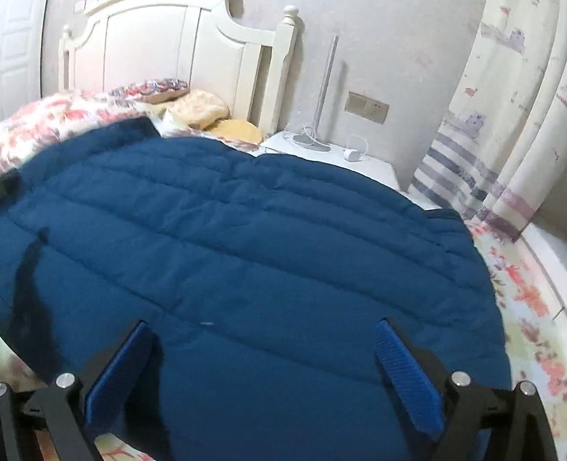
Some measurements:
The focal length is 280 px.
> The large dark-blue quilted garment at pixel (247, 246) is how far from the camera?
~15.7 cm
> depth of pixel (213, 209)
~18.0 cm
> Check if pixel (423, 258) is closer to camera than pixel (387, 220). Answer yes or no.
yes
